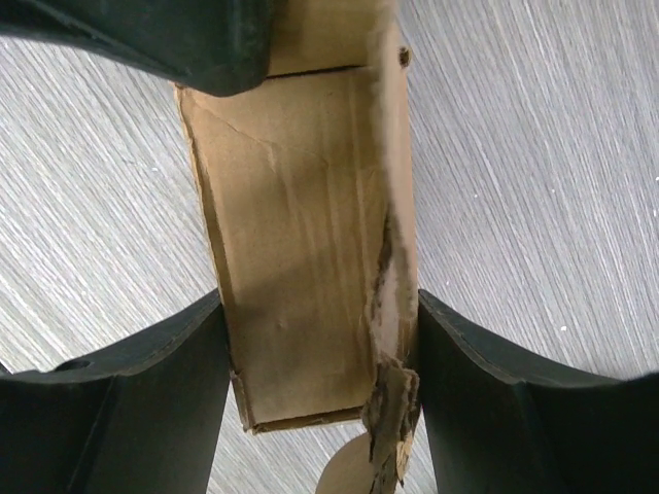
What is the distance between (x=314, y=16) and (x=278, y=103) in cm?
2.2

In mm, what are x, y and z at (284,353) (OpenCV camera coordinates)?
(-15, 33, 126)

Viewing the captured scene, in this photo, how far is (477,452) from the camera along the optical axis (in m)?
0.08

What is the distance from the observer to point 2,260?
199 mm

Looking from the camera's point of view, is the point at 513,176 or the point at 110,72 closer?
the point at 110,72

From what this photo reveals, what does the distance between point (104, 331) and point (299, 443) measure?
13.4 cm

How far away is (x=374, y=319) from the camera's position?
0.11 m

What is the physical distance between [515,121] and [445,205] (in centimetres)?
5.9

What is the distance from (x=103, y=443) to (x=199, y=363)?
42 mm

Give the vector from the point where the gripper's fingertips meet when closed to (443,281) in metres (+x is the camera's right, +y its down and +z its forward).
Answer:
(0.069, 0.003, 0.090)

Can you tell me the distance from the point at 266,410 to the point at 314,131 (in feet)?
0.30

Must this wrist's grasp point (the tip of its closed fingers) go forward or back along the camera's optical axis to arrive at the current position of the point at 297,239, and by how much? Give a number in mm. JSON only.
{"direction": "back", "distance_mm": 34}

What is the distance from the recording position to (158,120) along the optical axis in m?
0.19

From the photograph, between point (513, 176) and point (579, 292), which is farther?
point (579, 292)

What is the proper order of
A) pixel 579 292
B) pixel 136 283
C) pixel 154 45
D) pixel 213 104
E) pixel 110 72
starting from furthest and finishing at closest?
pixel 579 292
pixel 136 283
pixel 110 72
pixel 213 104
pixel 154 45

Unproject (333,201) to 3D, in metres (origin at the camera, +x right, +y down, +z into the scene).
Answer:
(0.001, -0.013, 0.113)

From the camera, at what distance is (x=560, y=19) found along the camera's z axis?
0.692ft

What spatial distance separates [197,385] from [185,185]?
0.416ft

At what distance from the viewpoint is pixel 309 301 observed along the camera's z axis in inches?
4.78

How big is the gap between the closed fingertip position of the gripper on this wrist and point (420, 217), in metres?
0.10

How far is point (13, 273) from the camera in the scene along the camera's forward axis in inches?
7.91

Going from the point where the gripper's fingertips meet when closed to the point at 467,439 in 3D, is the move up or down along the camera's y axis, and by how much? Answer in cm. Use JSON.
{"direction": "down", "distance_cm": 2.4}

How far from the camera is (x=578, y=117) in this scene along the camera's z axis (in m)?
0.23

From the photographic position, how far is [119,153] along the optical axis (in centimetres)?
19.5

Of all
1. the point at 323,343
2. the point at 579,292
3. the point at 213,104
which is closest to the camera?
the point at 213,104

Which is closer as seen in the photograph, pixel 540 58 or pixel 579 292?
pixel 540 58

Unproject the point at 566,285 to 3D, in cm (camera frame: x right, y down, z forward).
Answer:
(15.0, 2.5, 25.4)
